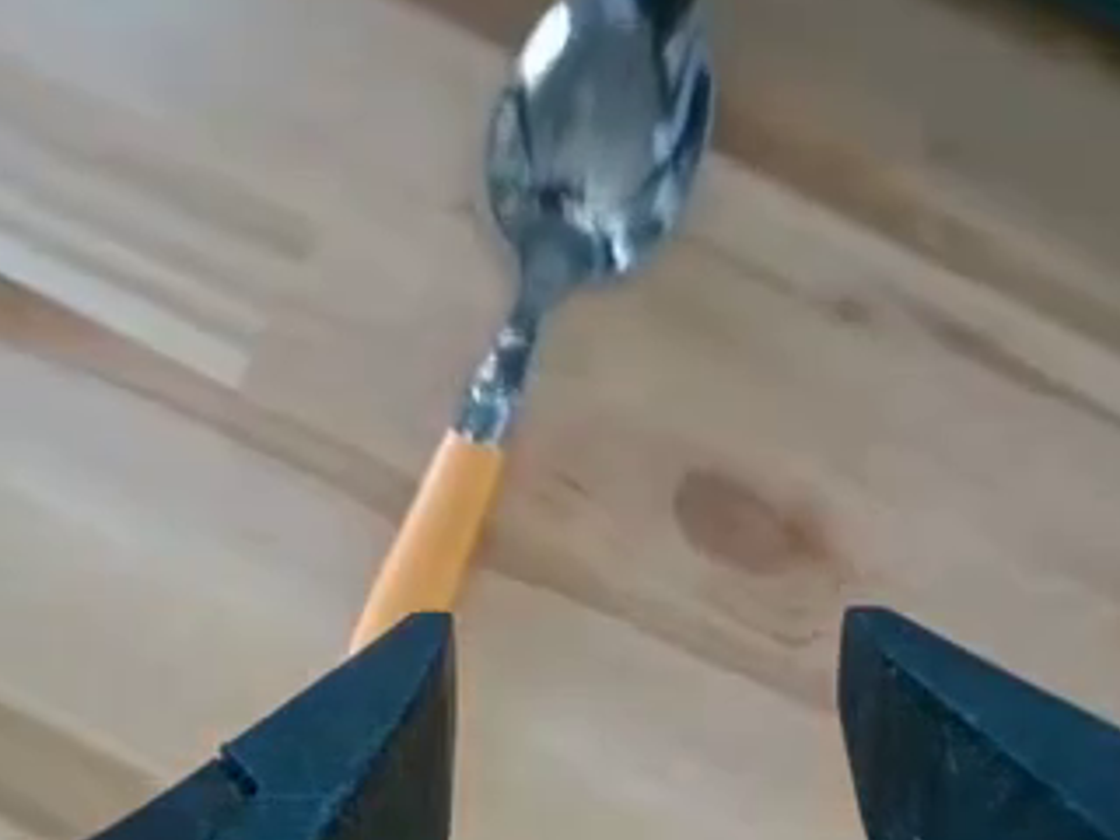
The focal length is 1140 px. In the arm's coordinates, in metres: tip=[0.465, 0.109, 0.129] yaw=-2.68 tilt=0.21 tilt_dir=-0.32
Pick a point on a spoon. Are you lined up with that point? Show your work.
Spoon: at (540, 274)
Going straight down, the gripper lands at: (700, 418)
Offset right in the picture ≈ -0.033 m
Offset up in the picture ≈ 0.030 m
Picture right, in the arm's axes = (cos(yaw), sin(yaw)) = (cos(-2.68), sin(-2.68)) = (-0.895, -0.445)
Picture up, in the arm's axes = (-sin(yaw), cos(yaw)) = (0.445, -0.895)
Move = offset right * picture right + offset up * picture up = -0.033 * (-0.895, -0.445) + 0.030 * (0.445, -0.895) = (0.043, -0.012) m
Goal = tip + move = (0.465, 0.109) + (0.043, -0.012) = (0.508, 0.097) m
Length of the move = sqrt(0.043^2 + (-0.012)^2) = 0.045 m
Lined up (within 0.02 m)? 0.045 >= 0.02, so no
